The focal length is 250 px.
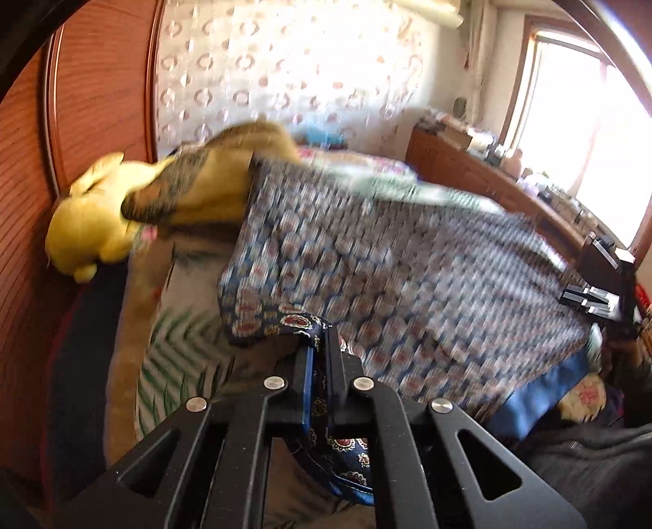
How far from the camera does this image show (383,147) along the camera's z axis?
6.385 feet

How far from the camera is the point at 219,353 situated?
151 millimetres

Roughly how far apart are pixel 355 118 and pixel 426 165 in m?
0.705

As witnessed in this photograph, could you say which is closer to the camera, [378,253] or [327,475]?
[327,475]

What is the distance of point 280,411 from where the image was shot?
68mm

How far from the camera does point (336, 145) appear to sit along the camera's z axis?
175.0 centimetres

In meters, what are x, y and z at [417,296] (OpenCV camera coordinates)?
(0.087, 0.020, 0.211)

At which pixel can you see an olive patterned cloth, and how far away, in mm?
[212, 183], 221 mm

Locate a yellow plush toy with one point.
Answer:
[85,235]

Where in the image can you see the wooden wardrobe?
(81, 102)

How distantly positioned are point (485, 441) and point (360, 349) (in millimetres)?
121

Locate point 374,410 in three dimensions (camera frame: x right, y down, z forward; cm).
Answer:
(1.6, 3.9, 6.4)

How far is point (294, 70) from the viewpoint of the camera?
139.7 centimetres

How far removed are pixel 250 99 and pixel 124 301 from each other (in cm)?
174.5

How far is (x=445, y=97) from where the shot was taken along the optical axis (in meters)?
1.675

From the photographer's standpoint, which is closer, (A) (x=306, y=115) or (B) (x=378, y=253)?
(B) (x=378, y=253)

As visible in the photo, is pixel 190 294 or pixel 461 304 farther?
pixel 461 304

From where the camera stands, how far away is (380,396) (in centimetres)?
6.9

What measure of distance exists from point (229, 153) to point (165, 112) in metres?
1.840

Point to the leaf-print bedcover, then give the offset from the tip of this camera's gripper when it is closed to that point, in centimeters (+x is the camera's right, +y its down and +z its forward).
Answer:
(171,333), offset (-10.5, 0.8, 2.3)

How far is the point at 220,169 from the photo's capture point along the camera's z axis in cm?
24.4
